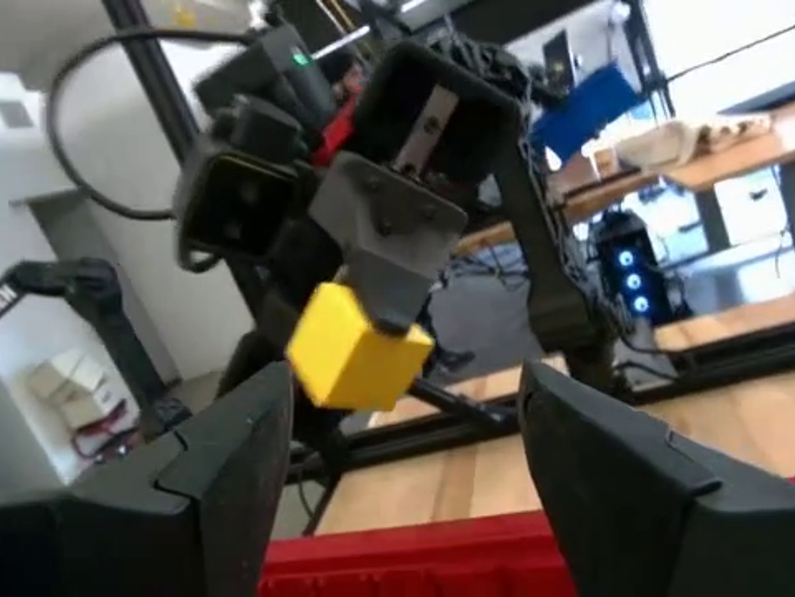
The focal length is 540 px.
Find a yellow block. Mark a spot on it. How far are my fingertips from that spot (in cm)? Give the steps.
Where the fingertips would meet: at (418, 386), depth ≈ 10.9 cm
Yellow block: at (356, 365), depth ≈ 16.9 cm
Ahead = object depth − fingertip depth = 16.9 − 10.9 = 6.0 cm
Right of the fingertips ≈ -1.3 cm
Down from the fingertips ≈ 0.4 cm
Distance = √(ahead² + right² + down²) = √(6.0² + (-1.3)² + 0.4²) = 6.2 cm
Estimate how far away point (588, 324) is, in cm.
57.4
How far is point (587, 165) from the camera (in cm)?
217.7
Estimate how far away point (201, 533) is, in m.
0.061
